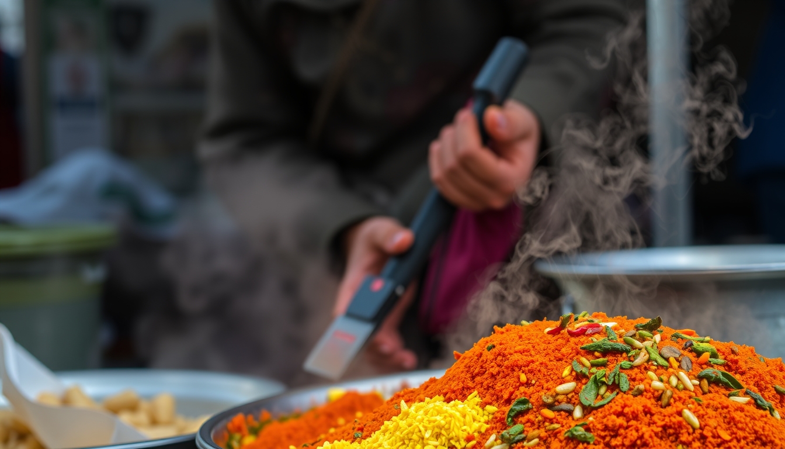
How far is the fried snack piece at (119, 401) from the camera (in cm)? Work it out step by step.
Endpoints: (103, 404), (139, 397)
Real size ≈ 3.4 cm
Apparent size = √((139 − 103)² + (404 − 397)²) = 37 px
Focal length ≈ 1870 px
Distance from the camera = focal length × real size / apparent size = 1870 × 3.4 / 37 = 171.8 cm
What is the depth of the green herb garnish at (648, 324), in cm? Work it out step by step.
Endpoints: (634, 327), (661, 318)
Real size ≈ 2.0 cm
Apparent size = √((661 − 634)² + (327 − 318)²) = 28 px
Distance from the camera = focal length × real size / apparent size = 1870 × 2.0 / 28 = 133.6 cm
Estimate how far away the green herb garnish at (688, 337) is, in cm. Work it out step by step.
Endpoints: (670, 336), (710, 338)
Real size ≈ 2.9 cm
Apparent size = √((710 − 670)² + (338 − 336)²) = 40 px
Distance from the camera = focal length × real size / apparent size = 1870 × 2.9 / 40 = 135.6 cm
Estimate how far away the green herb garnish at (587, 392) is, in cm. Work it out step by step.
Endpoints: (594, 375), (584, 405)
Real size ≈ 2.2 cm
Apparent size = √((594 − 584)² + (405 − 375)²) = 32 px
Distance from the camera = focal length × real size / apparent size = 1870 × 2.2 / 32 = 128.6 cm
